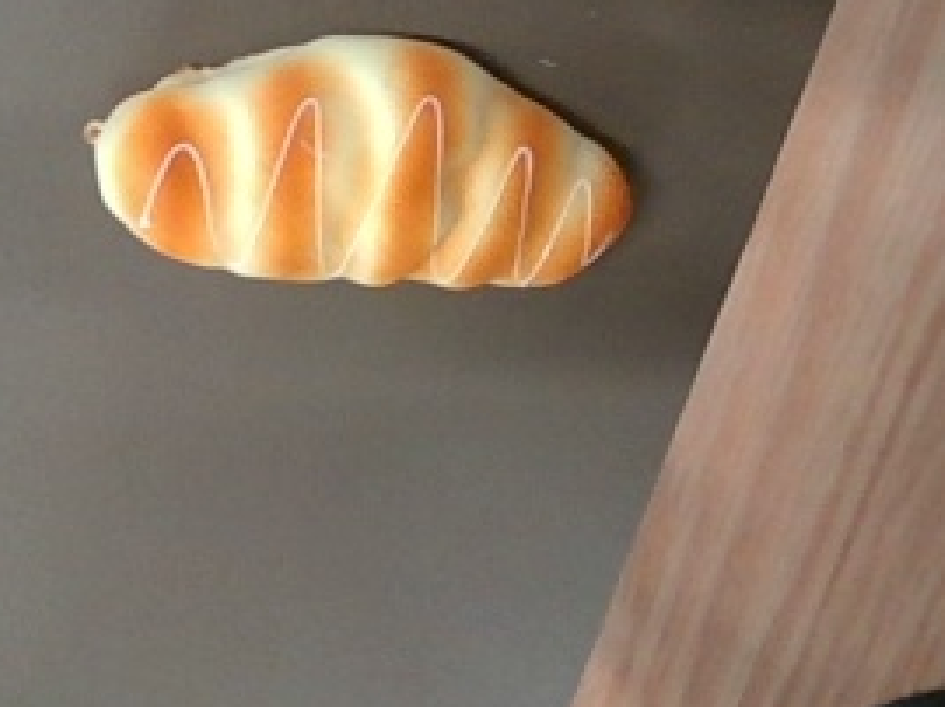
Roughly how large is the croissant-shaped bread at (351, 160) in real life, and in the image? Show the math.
Real size ≈ 13.0 cm
Opposite edges: (96, 160), (614, 160)
Apparent size = 614 - 96 = 518 px
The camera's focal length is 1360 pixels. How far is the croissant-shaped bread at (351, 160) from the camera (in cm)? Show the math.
Distance = focal length * real size / apparent size = 1360 * 13.0 / 518 = 34.1 cm
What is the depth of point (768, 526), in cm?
17.6
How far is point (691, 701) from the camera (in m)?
0.185
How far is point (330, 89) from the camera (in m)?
0.319
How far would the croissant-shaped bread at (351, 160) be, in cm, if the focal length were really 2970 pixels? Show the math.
Distance = focal length * real size / apparent size = 2970 * 13.0 / 518 = 74.5 cm
